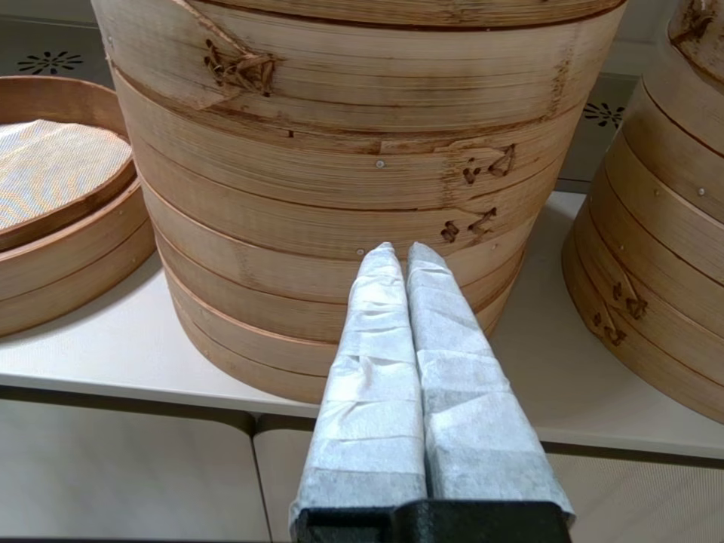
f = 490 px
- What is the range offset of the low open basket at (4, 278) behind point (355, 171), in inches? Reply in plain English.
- The low open basket at (4, 278) is farther from the camera than point (355, 171) by 3.9 in.
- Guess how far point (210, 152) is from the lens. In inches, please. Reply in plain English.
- The z-distance from the camera to point (210, 152) is 7.3 in.
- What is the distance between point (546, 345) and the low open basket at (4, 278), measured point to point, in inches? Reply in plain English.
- A straight line from point (546, 345) to the low open basket at (4, 278) would be 13.2 in long.
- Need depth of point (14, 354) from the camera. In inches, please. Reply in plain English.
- The range from the camera to point (14, 354) is 11.5 in.
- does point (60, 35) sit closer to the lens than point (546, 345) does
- No.
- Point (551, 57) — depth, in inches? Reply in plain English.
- From where the picture was taken, point (551, 57) is about 6.7 in away.
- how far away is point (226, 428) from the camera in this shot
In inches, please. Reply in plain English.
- Point (226, 428) appears at a camera distance of 11.6 in.
